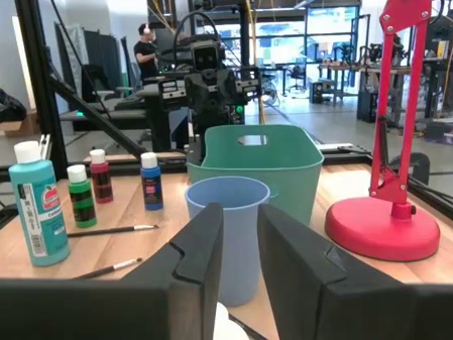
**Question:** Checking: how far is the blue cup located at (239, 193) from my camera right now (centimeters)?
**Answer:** 36.7 cm

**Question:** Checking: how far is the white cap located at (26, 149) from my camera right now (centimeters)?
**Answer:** 39.8 cm

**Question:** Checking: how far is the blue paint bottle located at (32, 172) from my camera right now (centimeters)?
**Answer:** 39.6 cm

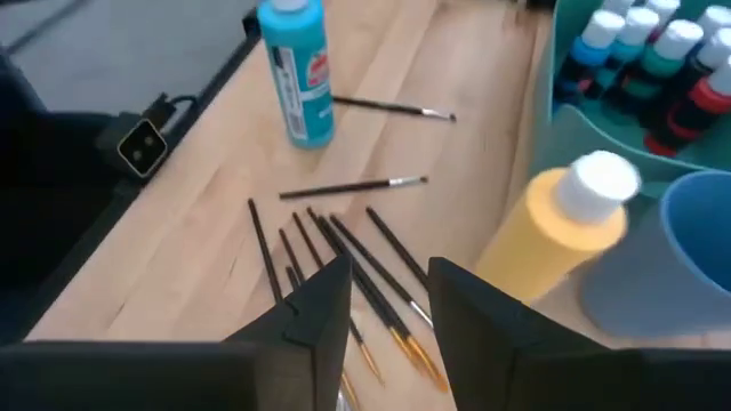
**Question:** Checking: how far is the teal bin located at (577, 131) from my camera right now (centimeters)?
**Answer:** 25.0 cm

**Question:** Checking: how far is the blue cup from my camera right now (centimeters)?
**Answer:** 21.2 cm

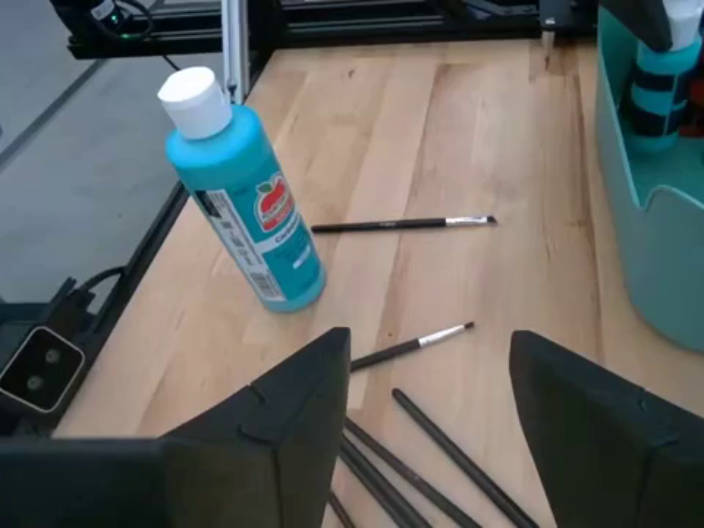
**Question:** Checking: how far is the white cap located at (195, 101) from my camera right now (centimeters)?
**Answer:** 21.2 cm

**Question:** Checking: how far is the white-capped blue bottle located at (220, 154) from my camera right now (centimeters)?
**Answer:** 22.5 cm

